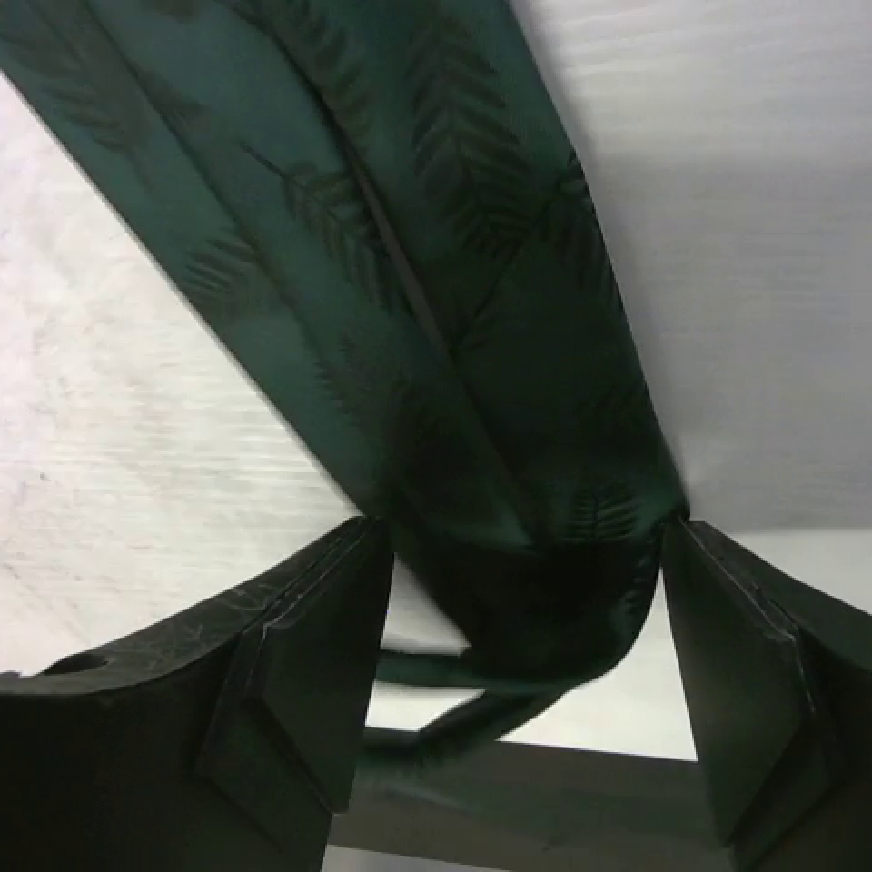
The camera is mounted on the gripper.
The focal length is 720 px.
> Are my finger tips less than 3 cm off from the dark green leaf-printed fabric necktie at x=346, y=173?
No
